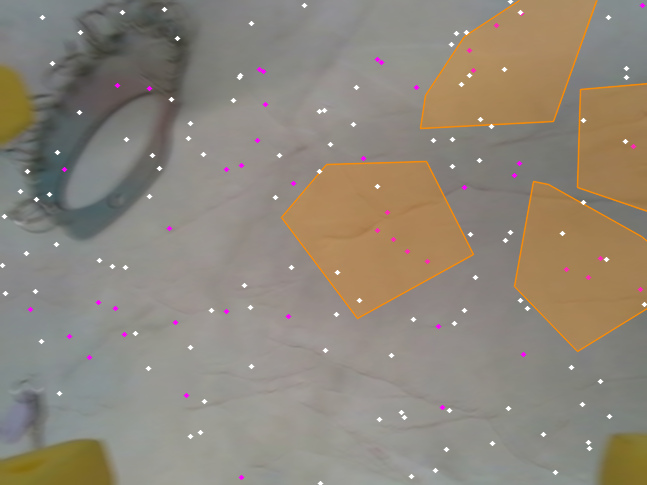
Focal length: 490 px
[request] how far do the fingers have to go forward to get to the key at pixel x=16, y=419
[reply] 0.198 metres.
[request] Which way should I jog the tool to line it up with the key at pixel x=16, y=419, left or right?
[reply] Left.
